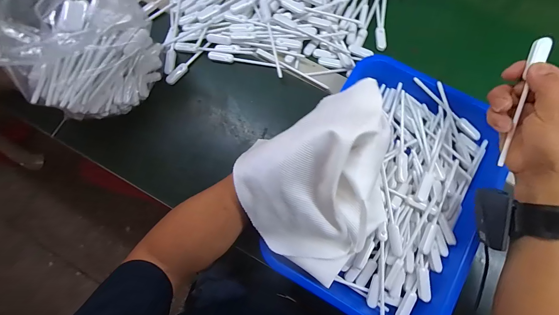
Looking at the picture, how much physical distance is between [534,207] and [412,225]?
0.134 metres

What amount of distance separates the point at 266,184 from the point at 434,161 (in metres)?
0.258

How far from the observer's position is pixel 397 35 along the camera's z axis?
0.527 m

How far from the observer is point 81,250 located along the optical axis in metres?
1.015

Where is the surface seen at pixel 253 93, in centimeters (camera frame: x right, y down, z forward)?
(-4.4, -11.1, 44.3)

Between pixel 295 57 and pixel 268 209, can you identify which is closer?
pixel 268 209

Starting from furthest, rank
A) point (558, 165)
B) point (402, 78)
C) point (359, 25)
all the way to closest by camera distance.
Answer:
point (359, 25), point (402, 78), point (558, 165)

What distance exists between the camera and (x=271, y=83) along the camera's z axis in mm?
441

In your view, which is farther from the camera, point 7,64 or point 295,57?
point 295,57

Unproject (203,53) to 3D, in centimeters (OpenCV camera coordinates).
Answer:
(-13.8, -18.8, 46.2)

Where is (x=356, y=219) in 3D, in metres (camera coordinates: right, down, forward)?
(0.095, 0.077, 0.316)

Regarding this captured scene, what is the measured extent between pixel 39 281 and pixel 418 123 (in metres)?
1.371

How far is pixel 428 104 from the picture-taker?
416 millimetres

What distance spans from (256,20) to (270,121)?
0.185 m

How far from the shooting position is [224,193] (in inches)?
13.16

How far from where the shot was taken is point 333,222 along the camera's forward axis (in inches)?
12.08

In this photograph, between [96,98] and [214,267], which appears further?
[214,267]

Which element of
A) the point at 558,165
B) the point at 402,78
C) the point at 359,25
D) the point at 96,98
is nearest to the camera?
the point at 558,165

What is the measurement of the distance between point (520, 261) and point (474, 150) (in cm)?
16.9

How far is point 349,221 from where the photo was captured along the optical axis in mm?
314

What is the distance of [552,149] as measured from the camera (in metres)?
0.263

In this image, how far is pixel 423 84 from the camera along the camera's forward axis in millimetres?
396

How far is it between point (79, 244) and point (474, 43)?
140.3cm
